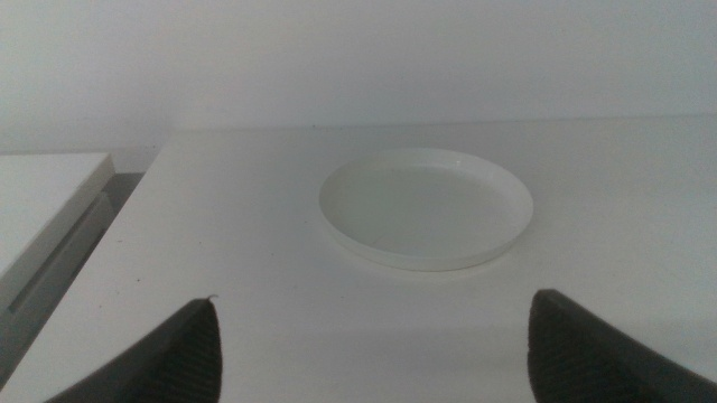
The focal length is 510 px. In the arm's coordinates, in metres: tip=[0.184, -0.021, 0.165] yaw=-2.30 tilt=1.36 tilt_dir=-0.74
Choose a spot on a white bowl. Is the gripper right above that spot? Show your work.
White bowl: at (426, 207)
Spot straight below the gripper: below the image
Offset right in the image ≈ 0.063 m
Offset up in the image ≈ 0.299 m
Image right, in the arm's axes = (cos(yaw), sin(yaw)) = (cos(-2.30), sin(-2.30)) = (-0.666, -0.746)
Image up, in the arm's axes = (-sin(yaw), cos(yaw)) = (0.746, -0.666)
Move = offset right × image right + offset up × image up = 0.063 × (-0.666, -0.746) + 0.299 × (0.746, -0.666) = (0.181, -0.246) m
New position = tip + move = (0.184, -0.021) + (0.181, -0.246) = (0.365, -0.267) m
Distance to move = √(0.181² + (-0.246)²) = 0.305 m
Lined up (within 0.02 m)? 0.305 ≥ 0.02, so no
